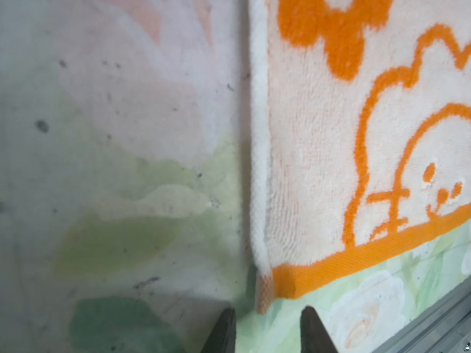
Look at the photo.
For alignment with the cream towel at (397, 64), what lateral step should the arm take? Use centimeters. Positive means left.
-5.3
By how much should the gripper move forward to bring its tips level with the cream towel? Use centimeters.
4.9
